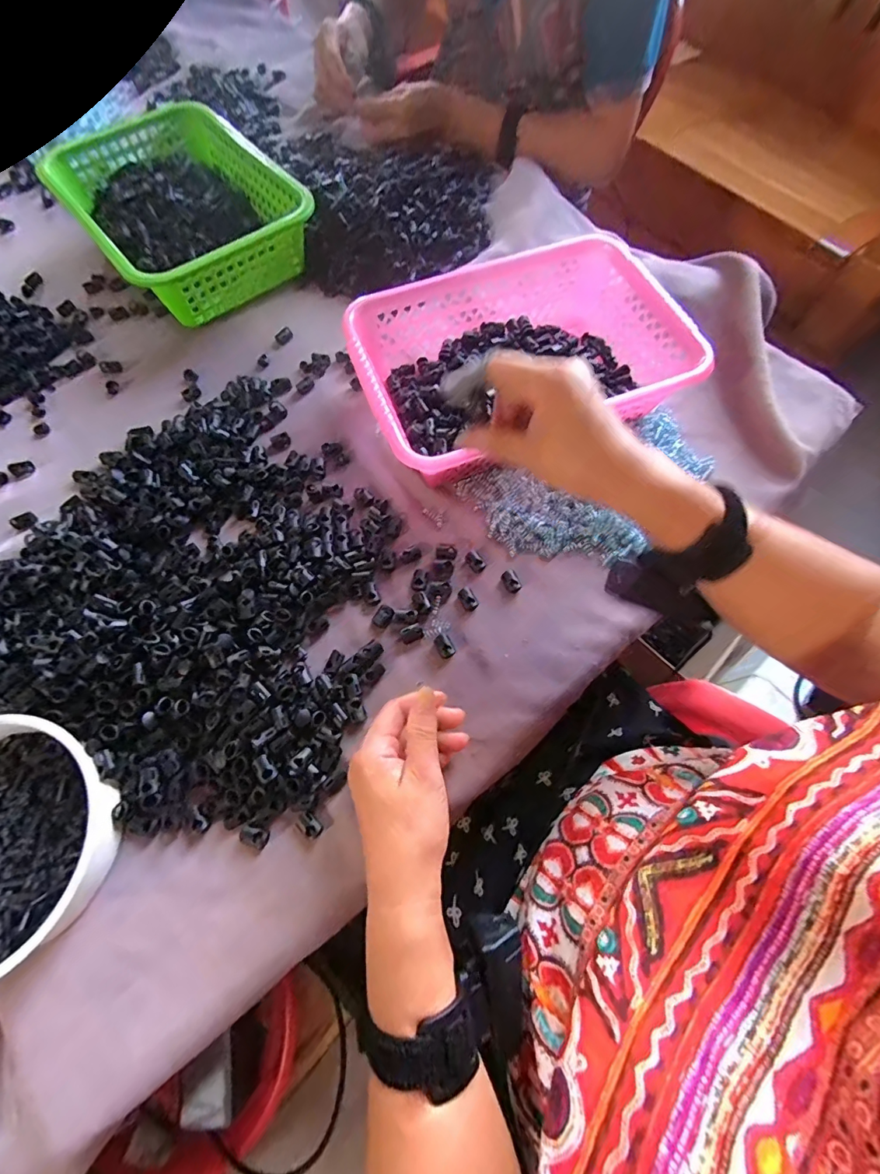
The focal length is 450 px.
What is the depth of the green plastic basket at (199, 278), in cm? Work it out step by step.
Edges: (116, 123), (262, 296)
Real size: about 27.6 cm
Apparent size = sqrt((262 - 116)^2 + (296 - 123)^2) = 226 px
Distance from the camera = focal length * real size / apparent size = 450 * 27.6 / 226 = 55.0 cm
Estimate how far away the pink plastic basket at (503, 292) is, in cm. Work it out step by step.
Edges: (371, 413), (683, 310)
Real size: about 33.2 cm
Apparent size = sqrt((683 - 371)^2 + (413 - 310)^2) = 329 px
Distance from the camera = focal length * real size / apparent size = 450 * 33.2 / 329 = 45.4 cm
